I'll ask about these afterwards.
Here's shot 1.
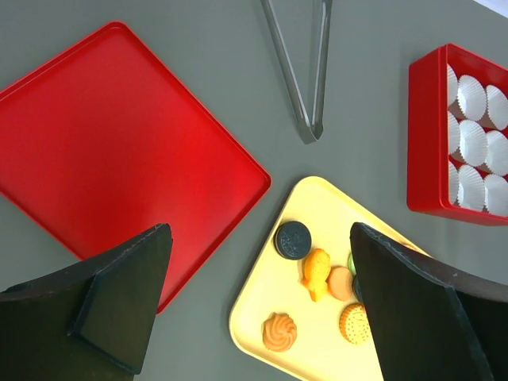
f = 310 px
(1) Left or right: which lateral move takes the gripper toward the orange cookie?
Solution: right
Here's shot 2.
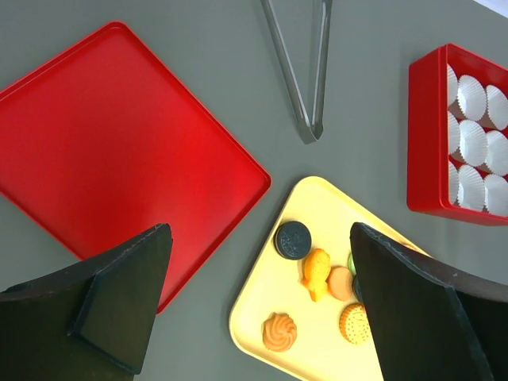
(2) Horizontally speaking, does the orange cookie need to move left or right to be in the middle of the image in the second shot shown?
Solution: left
